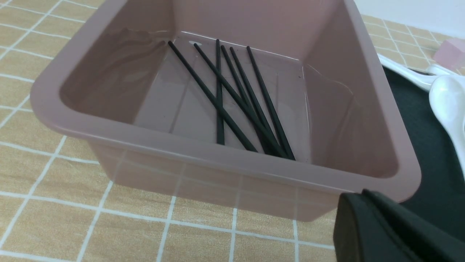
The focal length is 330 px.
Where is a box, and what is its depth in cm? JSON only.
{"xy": [367, 91], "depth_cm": 26.1}
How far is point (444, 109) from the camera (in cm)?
39.9
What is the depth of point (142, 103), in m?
0.310
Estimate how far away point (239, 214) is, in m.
0.250
